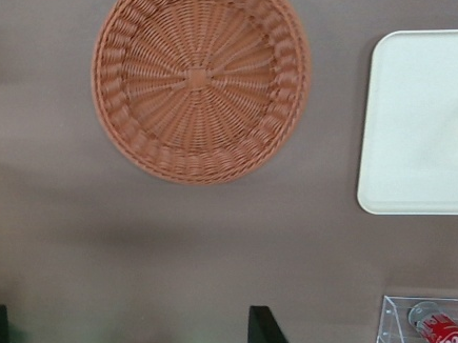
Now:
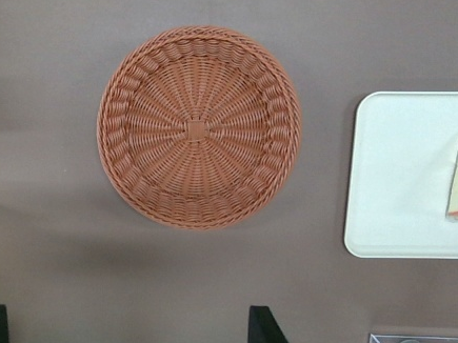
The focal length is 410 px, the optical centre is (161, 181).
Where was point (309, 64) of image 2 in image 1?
[320, 3]
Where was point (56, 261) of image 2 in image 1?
[55, 220]
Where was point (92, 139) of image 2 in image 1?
[88, 91]
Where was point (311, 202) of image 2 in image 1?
[321, 155]
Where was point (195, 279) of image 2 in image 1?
[198, 238]
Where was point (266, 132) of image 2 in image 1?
[273, 78]
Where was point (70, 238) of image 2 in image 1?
[68, 196]
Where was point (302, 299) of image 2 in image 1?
[312, 258]
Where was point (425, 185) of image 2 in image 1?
[448, 135]
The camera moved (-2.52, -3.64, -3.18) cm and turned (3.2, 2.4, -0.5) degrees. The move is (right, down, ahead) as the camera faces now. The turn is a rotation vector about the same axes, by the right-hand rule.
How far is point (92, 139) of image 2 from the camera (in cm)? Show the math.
Match in image 1: (88, 91)
Lens distortion: small
Without the rotation = (88, 91) rotated by (-3.2, -2.4, 0.5) degrees = (72, 113)
Shift in y = 113 - 139 = -26 px
Pixels from centre = 113 - 181 = -68 px
Depth = (focal length × move down - pixels from centre × move ahead) / shift = (410 × (-3.64) - (-68) × (-3.18)) / (-26) = (-1492.4 - 216.24) / (-26) = -1708.64 / (-26) = 65.7 cm
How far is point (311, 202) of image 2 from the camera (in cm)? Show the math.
Match in image 1: (321, 155)
Lens distortion: small
Without the rotation = (321, 155) rotated by (-3.2, -2.4, 0.5) degrees = (301, 179)
Shift in y = 179 - 202 = -23 px
Pixels from centre = 179 - 181 = -2 px
Depth = (focal length × move down - pixels from centre × move ahead) / shift = (410 × (-3.64) - (-2) × (-3.18)) / (-23) = (-1492.4 - 6.36) / (-23) = -1498.76 / (-23) = 65.2 cm
